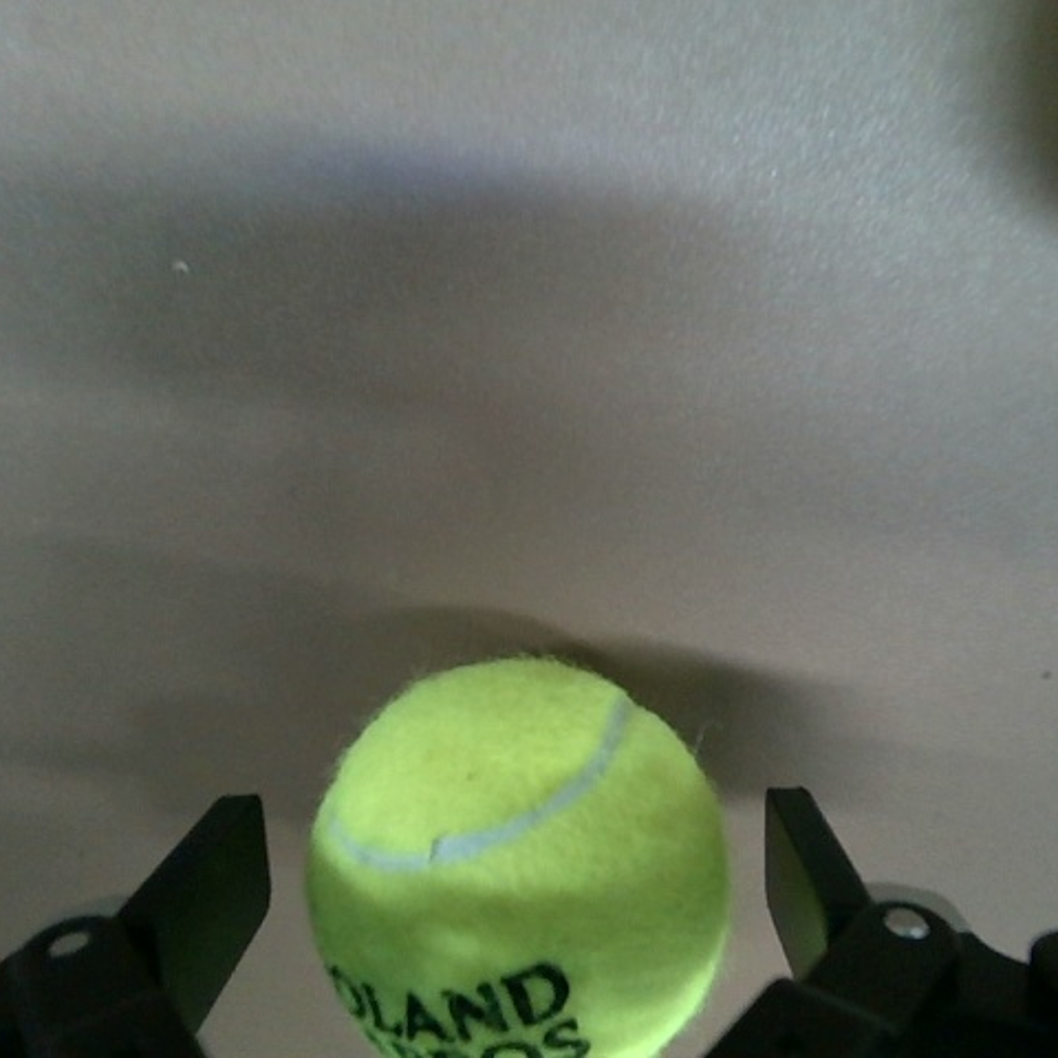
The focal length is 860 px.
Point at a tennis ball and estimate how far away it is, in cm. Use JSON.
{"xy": [519, 858], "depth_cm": 11.3}
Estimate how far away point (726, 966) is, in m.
0.177
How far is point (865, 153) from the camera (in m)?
0.128
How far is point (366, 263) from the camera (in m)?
0.135
